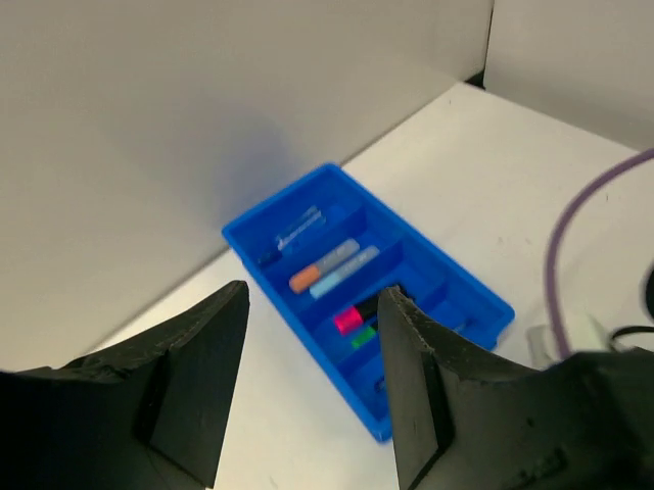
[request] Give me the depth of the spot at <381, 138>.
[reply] ~75.8cm
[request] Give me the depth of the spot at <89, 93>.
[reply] ~39.7cm
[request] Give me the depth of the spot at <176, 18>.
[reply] ~41.2cm
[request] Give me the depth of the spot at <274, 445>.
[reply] ~46.3cm
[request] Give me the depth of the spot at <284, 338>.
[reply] ~54.3cm
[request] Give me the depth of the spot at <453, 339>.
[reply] ~9.2cm
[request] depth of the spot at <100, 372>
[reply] ~6.5cm
